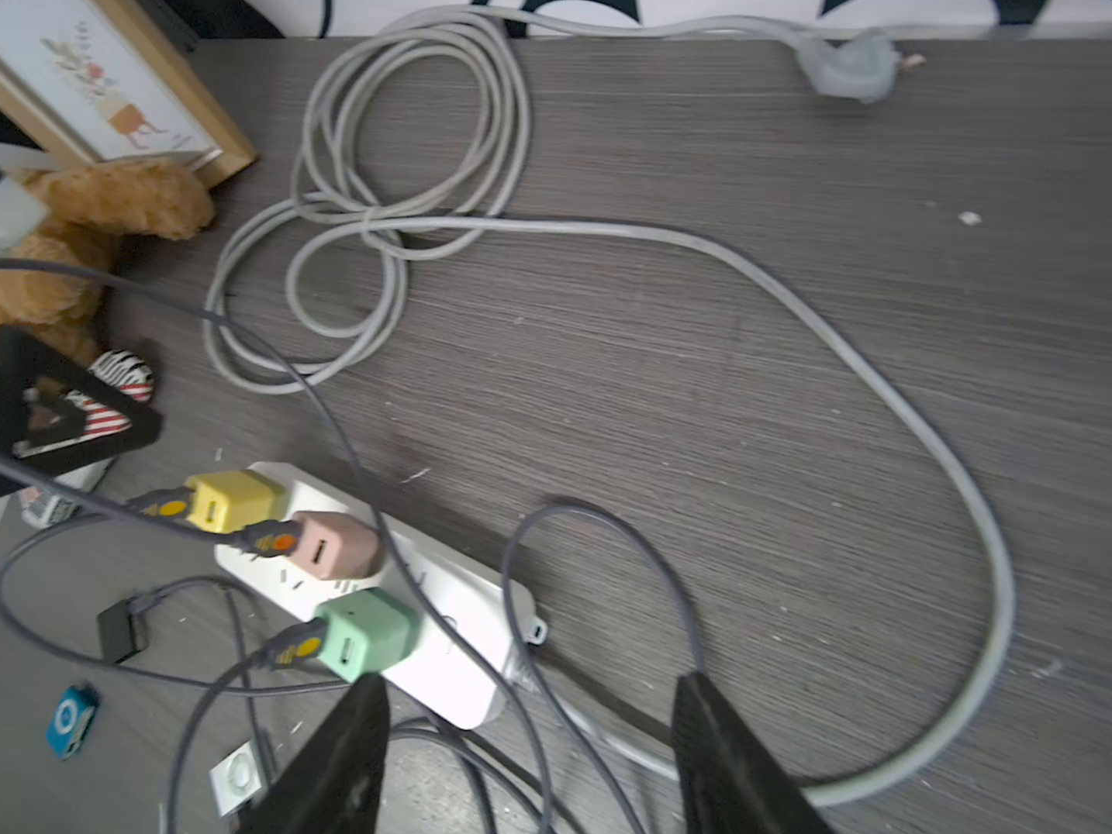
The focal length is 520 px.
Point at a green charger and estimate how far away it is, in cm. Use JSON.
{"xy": [373, 625], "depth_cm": 27.2}
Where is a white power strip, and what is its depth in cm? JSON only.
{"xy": [440, 677], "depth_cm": 29.4}
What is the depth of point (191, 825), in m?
0.360
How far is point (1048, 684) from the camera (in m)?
0.230
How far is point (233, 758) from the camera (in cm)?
35.8
